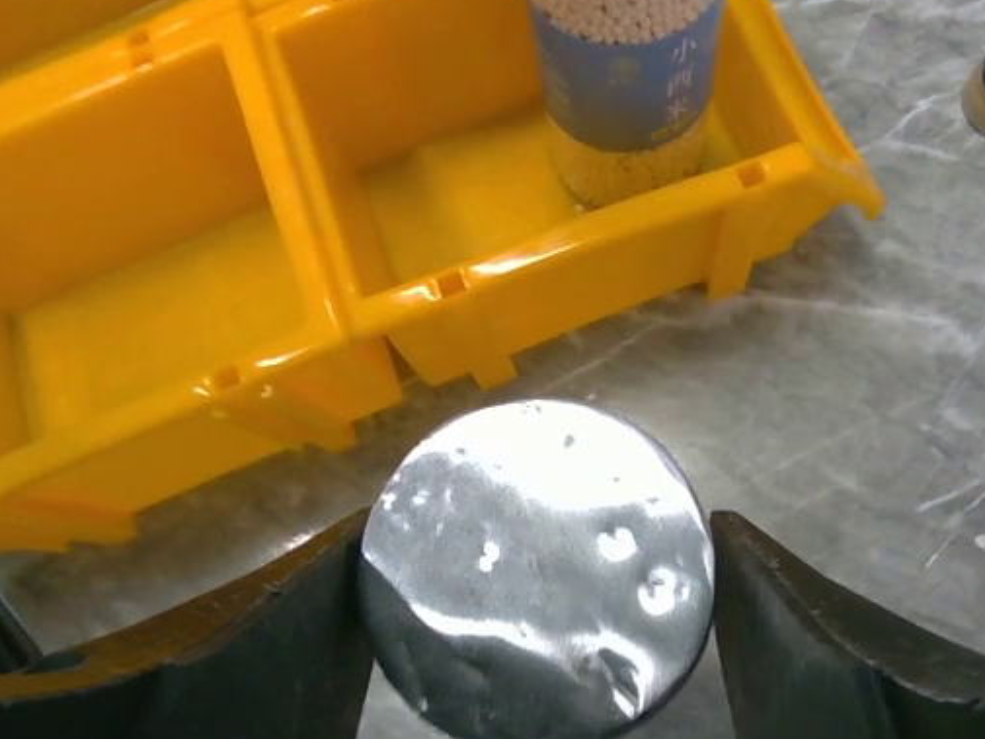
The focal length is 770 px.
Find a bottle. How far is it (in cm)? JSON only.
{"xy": [625, 38], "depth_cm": 20.8}
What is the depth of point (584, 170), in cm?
27.5
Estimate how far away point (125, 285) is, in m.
0.306
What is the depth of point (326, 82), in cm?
26.2
